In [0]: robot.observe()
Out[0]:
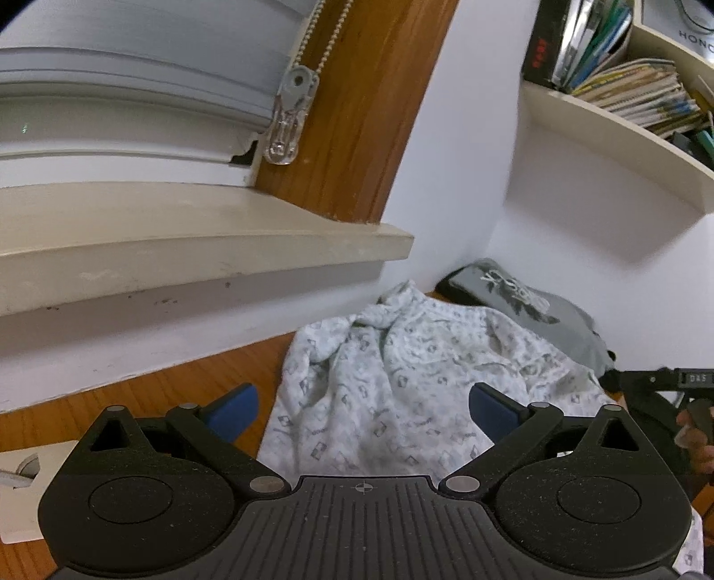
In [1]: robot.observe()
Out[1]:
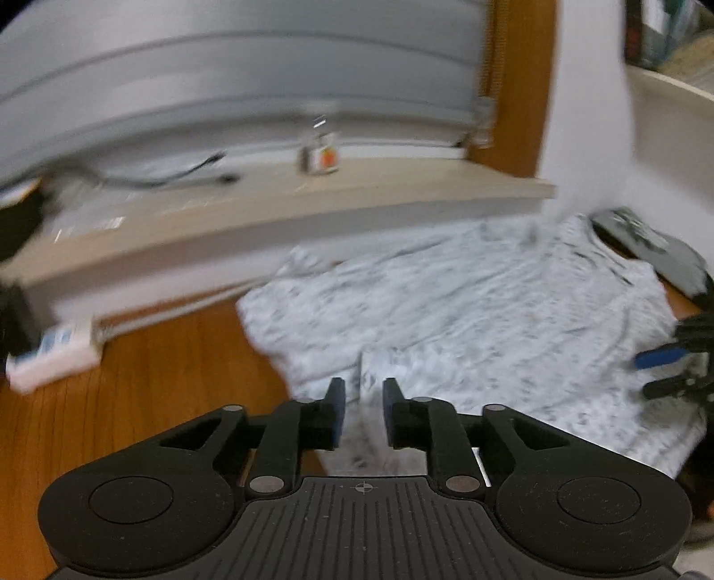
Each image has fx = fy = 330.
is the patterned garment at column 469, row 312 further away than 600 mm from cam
No
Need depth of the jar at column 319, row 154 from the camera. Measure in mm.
About 350 mm.
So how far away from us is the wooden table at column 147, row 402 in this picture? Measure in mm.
I'd estimate 225 mm.
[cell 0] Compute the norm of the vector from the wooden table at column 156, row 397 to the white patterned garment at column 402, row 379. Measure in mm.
That's roughly 185 mm.
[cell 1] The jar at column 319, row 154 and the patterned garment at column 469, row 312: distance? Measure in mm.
About 240 mm, straight-line.
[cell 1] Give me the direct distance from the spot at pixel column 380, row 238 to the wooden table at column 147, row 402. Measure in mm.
Approximately 338 mm.
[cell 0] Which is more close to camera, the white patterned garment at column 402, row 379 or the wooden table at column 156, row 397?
The wooden table.
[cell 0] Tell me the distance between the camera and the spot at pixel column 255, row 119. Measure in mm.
243 mm.
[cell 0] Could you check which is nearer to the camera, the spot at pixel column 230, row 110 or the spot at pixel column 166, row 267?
Pretty sure it's the spot at pixel column 166, row 267.
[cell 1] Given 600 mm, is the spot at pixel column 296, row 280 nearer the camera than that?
Yes
